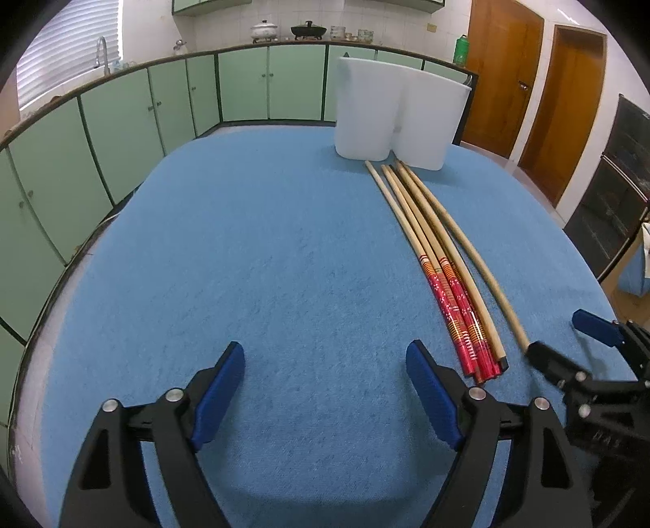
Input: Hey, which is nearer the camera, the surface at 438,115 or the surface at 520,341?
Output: The surface at 520,341
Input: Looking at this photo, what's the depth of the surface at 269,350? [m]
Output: 0.125 m
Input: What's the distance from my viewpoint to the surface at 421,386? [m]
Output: 0.093 m
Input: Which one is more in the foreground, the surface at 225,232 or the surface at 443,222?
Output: The surface at 225,232
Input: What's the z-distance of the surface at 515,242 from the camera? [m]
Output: 0.202 m
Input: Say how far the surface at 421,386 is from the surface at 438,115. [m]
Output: 0.266 m
